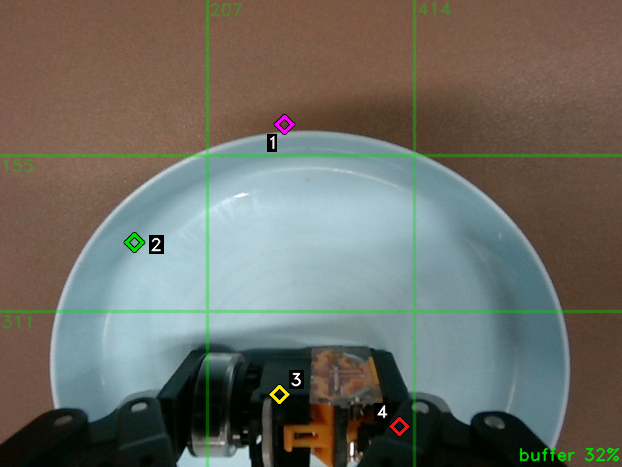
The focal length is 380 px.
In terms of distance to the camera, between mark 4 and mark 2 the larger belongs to mark 2.
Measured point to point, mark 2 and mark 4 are 10.4 centimetres apart.
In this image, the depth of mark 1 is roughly 13.5 centimetres.
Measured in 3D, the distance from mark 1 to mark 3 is 9.1 centimetres.
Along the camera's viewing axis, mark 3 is 11.7 centimetres out.
